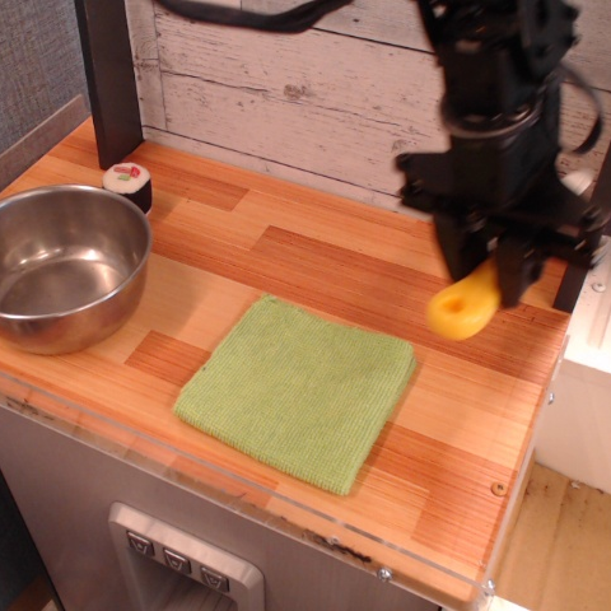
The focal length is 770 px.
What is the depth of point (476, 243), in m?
0.391
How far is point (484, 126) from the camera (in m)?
0.308
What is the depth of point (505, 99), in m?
0.298
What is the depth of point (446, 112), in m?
0.320
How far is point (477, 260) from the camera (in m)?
0.400
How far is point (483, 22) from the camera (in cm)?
29.6
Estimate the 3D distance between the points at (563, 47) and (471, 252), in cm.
11.7
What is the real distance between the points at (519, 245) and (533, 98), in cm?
6.5
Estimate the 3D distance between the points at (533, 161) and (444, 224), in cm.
5.1
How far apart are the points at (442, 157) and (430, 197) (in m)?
0.021
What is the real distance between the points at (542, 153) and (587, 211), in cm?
3.5
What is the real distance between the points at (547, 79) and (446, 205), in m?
0.083
